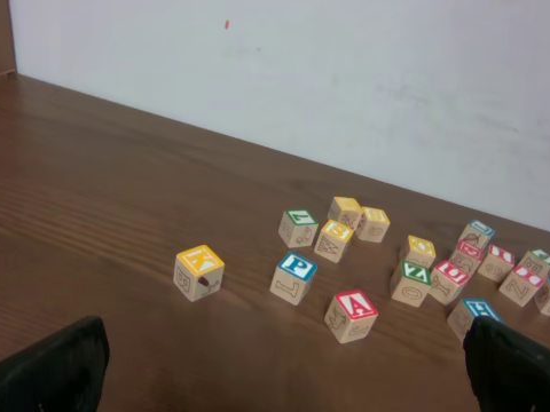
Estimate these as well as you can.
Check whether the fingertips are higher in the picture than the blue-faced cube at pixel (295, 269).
no
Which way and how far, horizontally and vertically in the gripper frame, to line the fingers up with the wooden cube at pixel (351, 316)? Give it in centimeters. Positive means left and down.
[-5.5, 13.8]
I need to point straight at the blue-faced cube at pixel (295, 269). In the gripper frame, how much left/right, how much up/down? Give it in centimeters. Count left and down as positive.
[-1.0, 12.1]
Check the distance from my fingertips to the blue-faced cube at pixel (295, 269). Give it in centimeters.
23.3
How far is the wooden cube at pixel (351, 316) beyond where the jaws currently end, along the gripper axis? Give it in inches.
6.2
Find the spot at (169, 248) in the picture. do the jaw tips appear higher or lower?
lower
